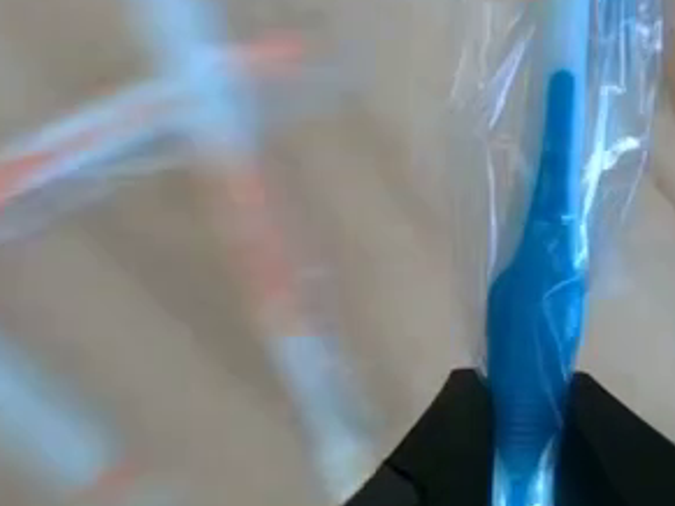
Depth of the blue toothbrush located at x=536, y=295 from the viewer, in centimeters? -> ~9.6 centimeters
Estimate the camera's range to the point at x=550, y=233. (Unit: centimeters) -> ~10.0 centimeters
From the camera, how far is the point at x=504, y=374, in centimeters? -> ~9.5 centimeters
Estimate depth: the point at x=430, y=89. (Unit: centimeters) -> ~21.3 centimeters
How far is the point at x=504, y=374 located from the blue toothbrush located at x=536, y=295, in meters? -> ~0.011 meters
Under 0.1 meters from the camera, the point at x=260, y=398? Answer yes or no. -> No
